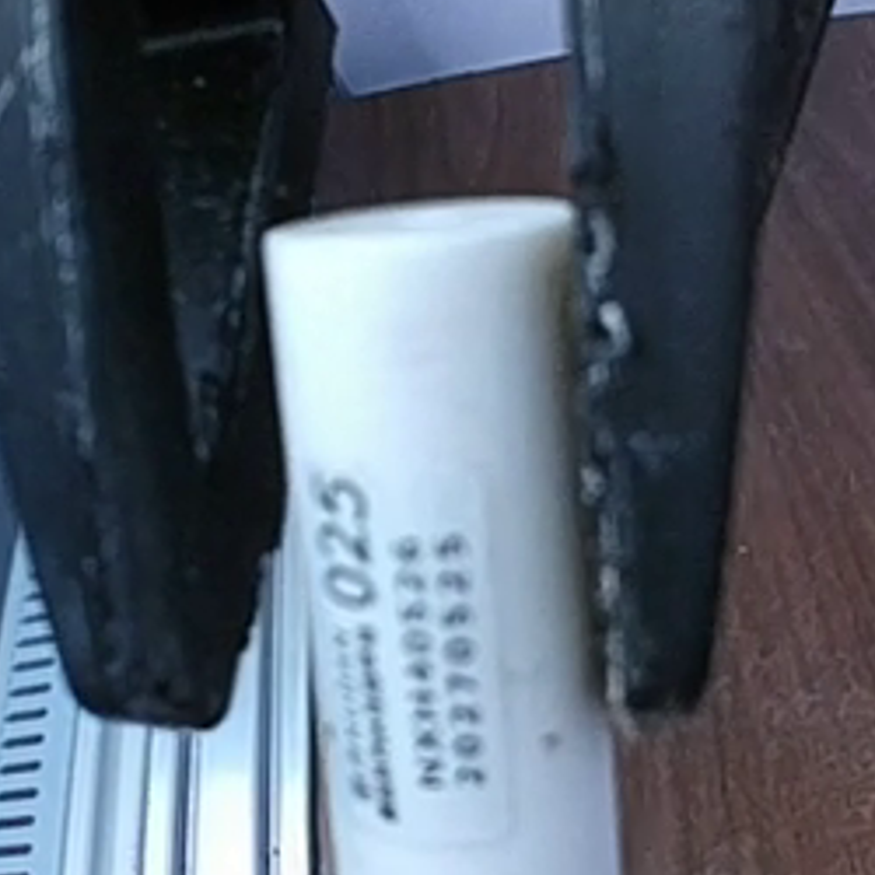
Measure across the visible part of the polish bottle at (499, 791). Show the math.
Actual span ≈ 1.5 cm
Edge pixels: (331, 804), (610, 783)
Span in the image = √((610 − 331)² + (804 − 783)²) = 280 px
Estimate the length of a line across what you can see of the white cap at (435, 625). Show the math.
Actual span ≈ 1.3 cm
Edge pixels: (318, 635), (590, 614)
Span in the image = √((590 − 318)² + (635 − 614)²) = 273 px
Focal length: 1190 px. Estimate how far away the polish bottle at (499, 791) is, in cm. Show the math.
Distance from the camera = focal length × actual span / span in the image = 1190 × 1.5 / 280 = 6.4 cm
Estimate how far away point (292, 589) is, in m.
0.435
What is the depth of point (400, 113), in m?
0.624
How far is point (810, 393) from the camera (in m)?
0.445
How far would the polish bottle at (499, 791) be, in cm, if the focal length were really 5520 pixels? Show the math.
Distance from the camera = focal length × actual span / span in the image = 5520 × 1.5 / 280 = 29.6 cm
